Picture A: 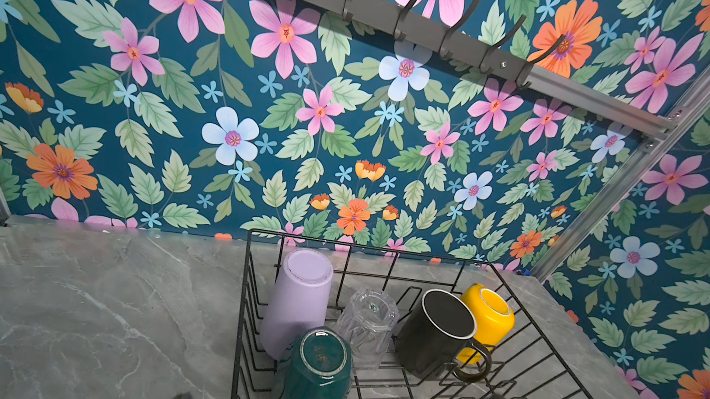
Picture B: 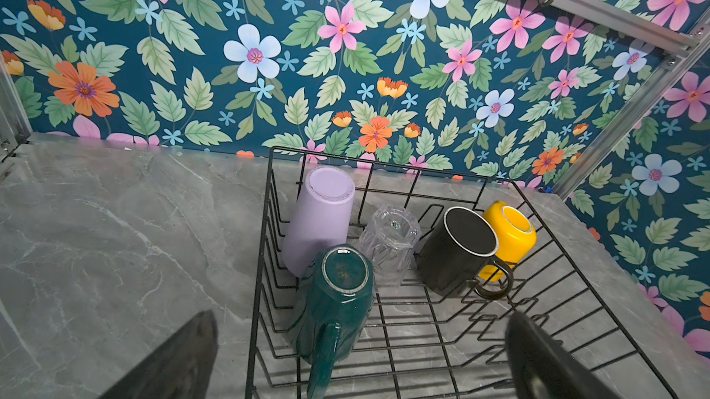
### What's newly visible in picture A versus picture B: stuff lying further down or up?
up

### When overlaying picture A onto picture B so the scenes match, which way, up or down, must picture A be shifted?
up

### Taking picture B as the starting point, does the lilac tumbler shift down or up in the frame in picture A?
down

